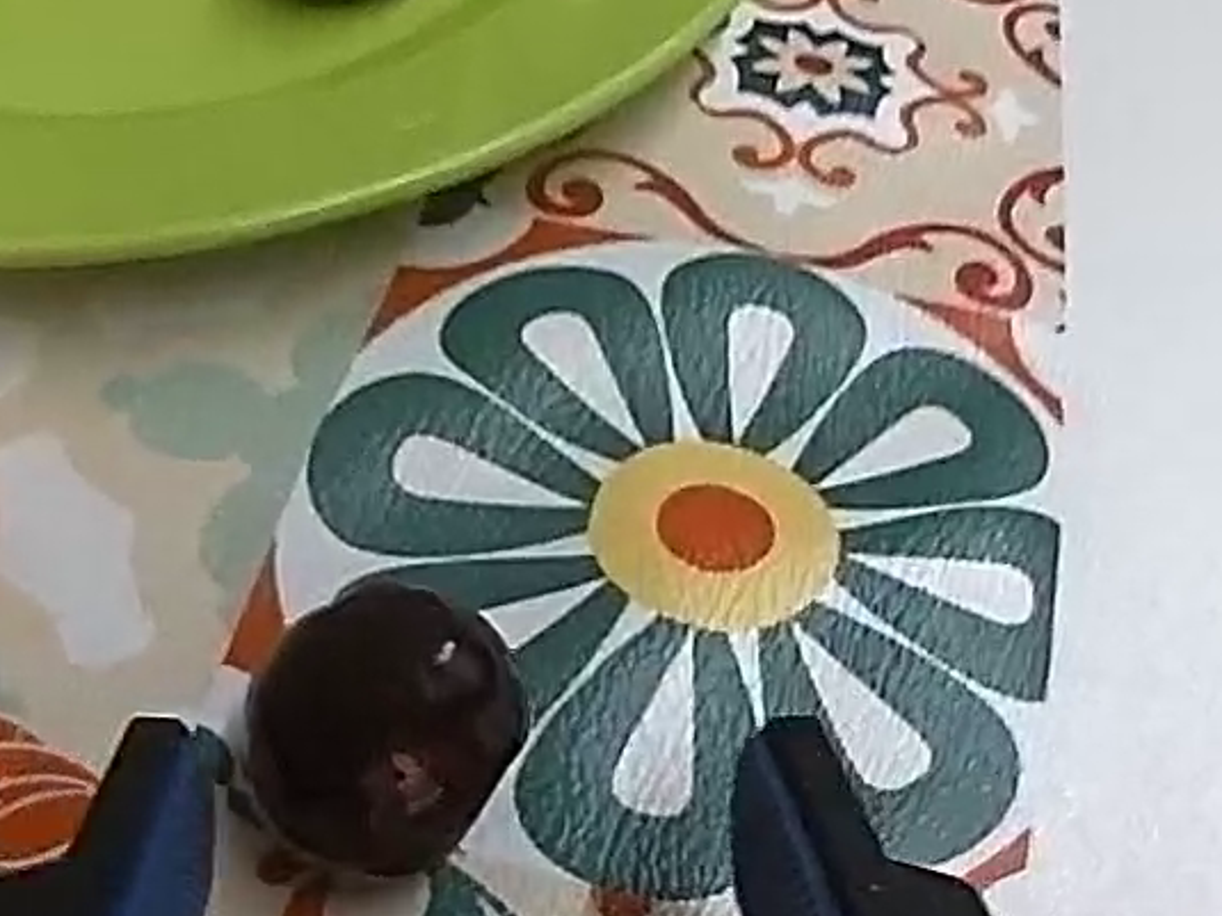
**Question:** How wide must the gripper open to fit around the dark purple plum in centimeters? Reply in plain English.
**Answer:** 2.5 cm

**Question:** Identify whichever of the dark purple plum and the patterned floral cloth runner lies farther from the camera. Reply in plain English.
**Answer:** The patterned floral cloth runner, I'd say.

